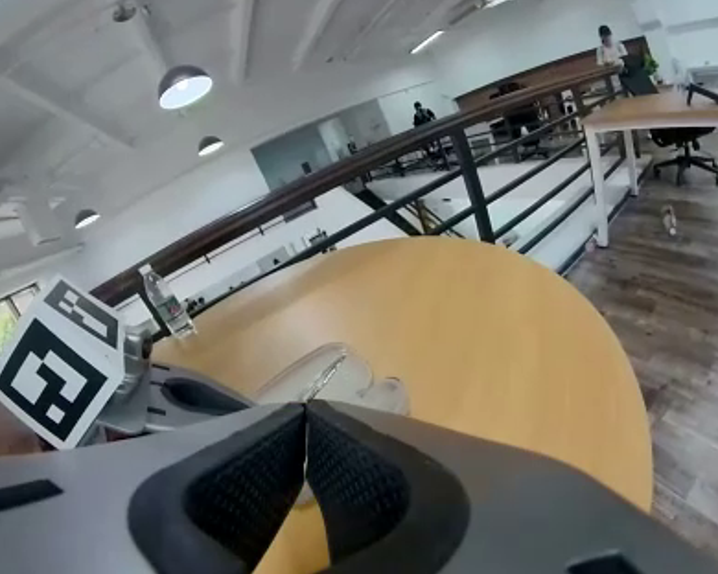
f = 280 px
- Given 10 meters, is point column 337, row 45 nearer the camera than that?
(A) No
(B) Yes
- B
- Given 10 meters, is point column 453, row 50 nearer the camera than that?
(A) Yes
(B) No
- A
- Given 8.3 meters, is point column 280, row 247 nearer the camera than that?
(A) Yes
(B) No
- A
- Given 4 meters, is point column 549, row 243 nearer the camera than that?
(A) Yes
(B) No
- A
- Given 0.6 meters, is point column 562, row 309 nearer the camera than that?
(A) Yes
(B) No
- A
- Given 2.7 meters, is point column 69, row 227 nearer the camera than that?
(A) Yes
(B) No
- B
